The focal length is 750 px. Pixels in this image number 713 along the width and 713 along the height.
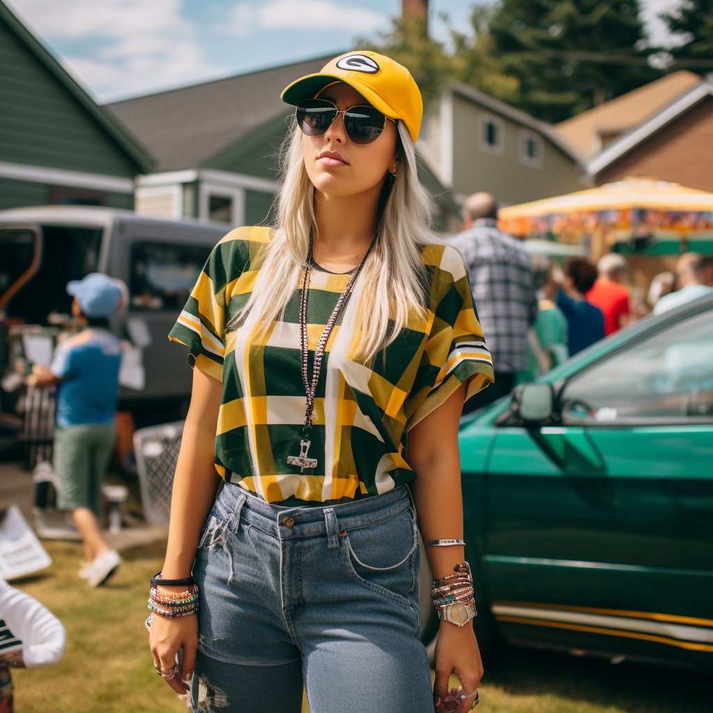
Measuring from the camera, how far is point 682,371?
118 inches

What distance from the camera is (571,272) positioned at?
5.91 m

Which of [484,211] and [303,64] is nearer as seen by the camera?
[484,211]

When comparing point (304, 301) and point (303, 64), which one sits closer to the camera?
point (304, 301)

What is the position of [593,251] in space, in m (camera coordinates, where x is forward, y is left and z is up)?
(20.97, -6.67, 2.95)

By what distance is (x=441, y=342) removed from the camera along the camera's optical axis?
4.67ft

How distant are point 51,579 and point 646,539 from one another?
3356 millimetres

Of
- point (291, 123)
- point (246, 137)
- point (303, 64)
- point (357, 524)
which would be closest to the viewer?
point (357, 524)

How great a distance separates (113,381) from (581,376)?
3.00 metres

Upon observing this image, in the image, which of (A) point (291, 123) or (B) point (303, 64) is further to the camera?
(B) point (303, 64)

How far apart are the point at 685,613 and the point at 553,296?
365 centimetres

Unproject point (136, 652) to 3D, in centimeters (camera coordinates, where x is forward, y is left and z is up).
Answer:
(350, 103, -139)

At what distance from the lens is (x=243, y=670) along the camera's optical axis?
4.60 ft

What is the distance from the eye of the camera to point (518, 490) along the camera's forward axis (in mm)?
2908

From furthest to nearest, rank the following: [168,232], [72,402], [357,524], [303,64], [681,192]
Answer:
[303,64] > [681,192] > [168,232] > [72,402] > [357,524]

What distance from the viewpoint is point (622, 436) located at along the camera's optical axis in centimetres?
277

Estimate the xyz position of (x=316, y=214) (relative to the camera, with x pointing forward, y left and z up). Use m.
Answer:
(1.56, 0.08, 0.30)

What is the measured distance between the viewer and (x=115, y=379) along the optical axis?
4.75 meters

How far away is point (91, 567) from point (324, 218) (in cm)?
350

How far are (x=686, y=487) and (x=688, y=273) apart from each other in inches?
129

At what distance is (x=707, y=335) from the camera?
2869 millimetres

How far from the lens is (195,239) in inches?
285

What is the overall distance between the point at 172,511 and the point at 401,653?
516mm
